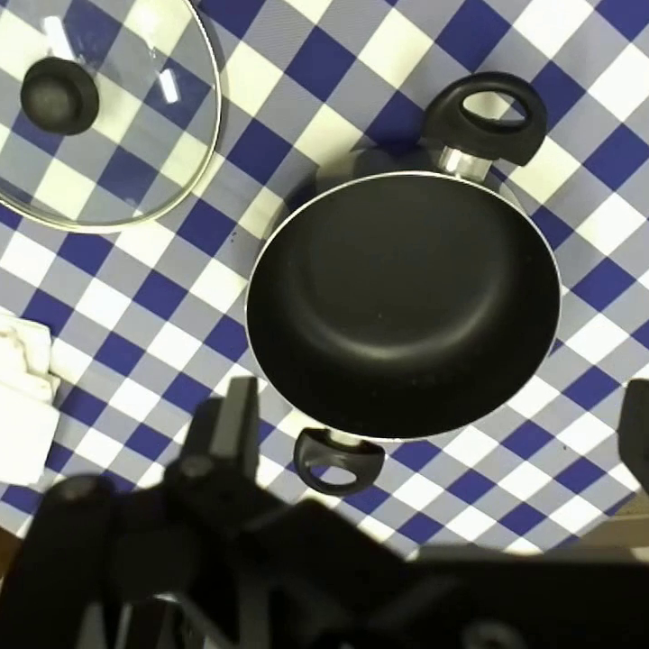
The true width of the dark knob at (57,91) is 2.1 in.
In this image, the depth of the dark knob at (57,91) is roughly 18.9 in.
